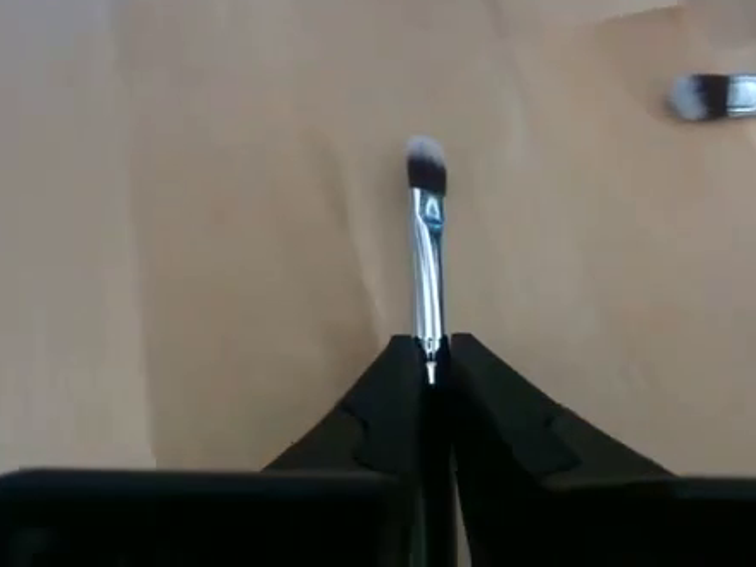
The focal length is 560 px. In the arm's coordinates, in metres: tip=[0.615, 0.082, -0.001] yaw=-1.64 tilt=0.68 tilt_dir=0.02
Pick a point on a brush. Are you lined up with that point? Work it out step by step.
Brush: pixel (426, 232)
Where the gripper would land, going straight down: (432, 360)
Error right in the picture ≈ 0.000 m
Error up in the picture ≈ 0.027 m
Picture right, in the arm's axes = (cos(yaw), sin(yaw)) = (cos(-1.64), sin(-1.64)) = (-0.069, -0.998)
Picture up, in the arm's axes = (-sin(yaw), cos(yaw)) = (0.998, -0.069)
Move = error right * picture right + error up * picture up = 0.000 * (-0.069, -0.998) + 0.027 * (0.998, -0.069) = (0.027, -0.002) m
Target = tip + move = (0.615, 0.082) + (0.027, -0.002) = (0.642, 0.080) m
Length of the move = sqrt(0.027^2 + (-0.002)^2) = 0.027 m
Lined up (within 0.02 m)? 0.027 >= 0.02, so no
